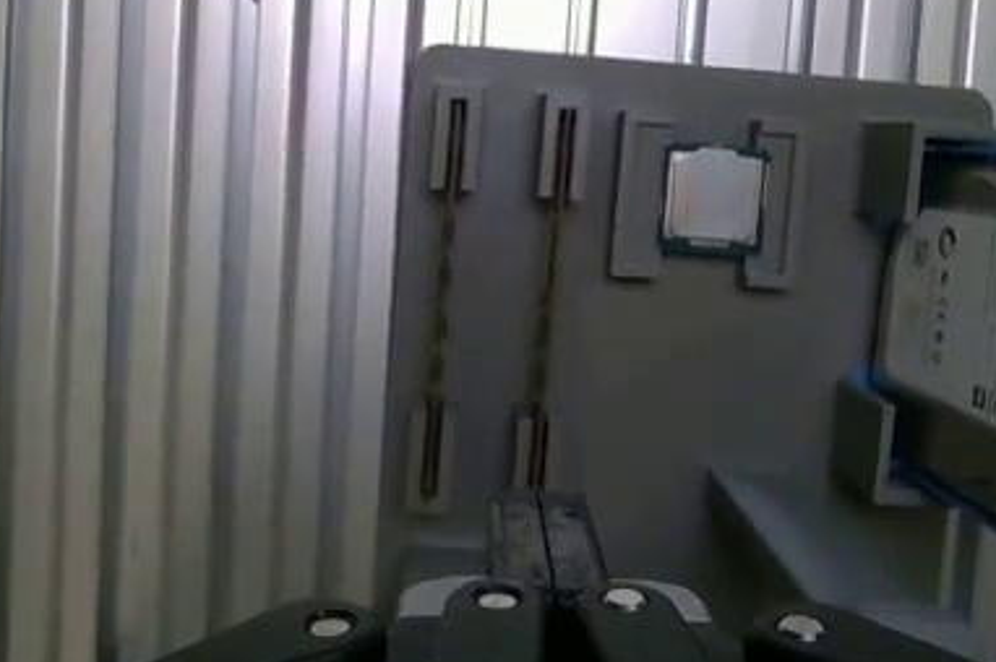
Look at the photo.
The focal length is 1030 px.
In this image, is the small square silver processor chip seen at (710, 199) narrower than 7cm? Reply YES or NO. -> YES.
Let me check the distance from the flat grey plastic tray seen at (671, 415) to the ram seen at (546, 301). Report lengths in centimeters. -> The real-world distance between the flat grey plastic tray seen at (671, 415) and the ram seen at (546, 301) is approximately 6.2cm.
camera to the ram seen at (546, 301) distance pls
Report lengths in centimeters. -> The z-distance from the camera to the ram seen at (546, 301) is 36.1cm.
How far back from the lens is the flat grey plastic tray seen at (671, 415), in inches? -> Along the camera's viewing axis, the flat grey plastic tray seen at (671, 415) is 14.5in out.
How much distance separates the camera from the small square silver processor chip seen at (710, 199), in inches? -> From where the picture was taken, the small square silver processor chip seen at (710, 199) is about 13.8in away.
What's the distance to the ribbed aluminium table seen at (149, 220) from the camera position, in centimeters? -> The estimated depth of the ribbed aluminium table seen at (149, 220) from the camera is 36.6cm.
